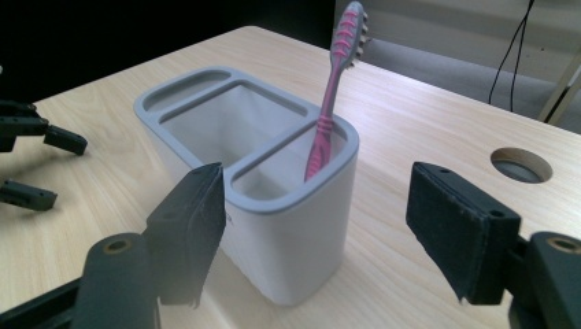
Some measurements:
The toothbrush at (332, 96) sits 15 centimeters from the camera.
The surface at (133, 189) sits 30 centimeters from the camera.
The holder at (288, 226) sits 13 centimeters from the camera.
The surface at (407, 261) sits 22 centimeters from the camera.
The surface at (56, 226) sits 27 centimeters from the camera.
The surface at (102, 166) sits 33 centimeters from the camera.
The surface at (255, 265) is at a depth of 17 centimeters.
